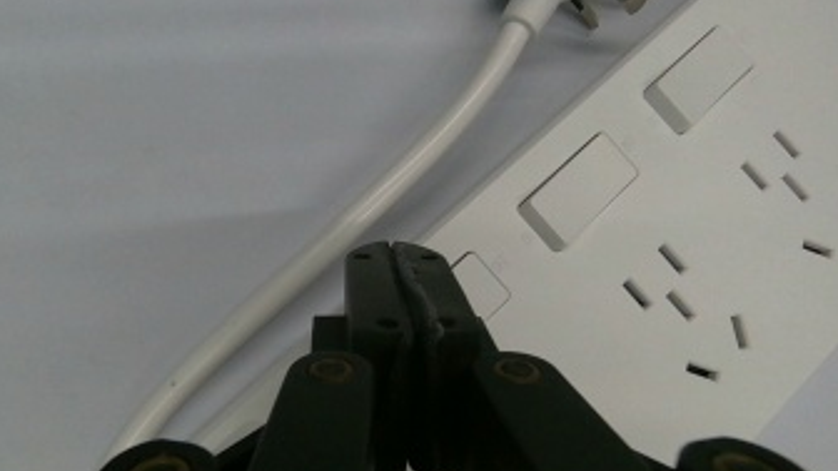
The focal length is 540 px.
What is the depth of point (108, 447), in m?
0.130
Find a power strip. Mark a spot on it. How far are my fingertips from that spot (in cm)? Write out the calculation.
Where the fingertips would meet: at (403, 315), depth ≈ 11.2 cm
Power strip: at (664, 245), depth ≈ 12.5 cm
Forward = object depth − fingertip depth = 12.5 − 11.2 = 1.3 cm
Right of the fingertips ≈ 6.2 cm
Down from the fingertips ≈ -1.5 cm
Total distance = √(forward² + right² + down²) = √(1.3² + 6.2² + (-1.5)²) = 6.5 cm
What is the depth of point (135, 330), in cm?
13.4
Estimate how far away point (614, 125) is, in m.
0.127
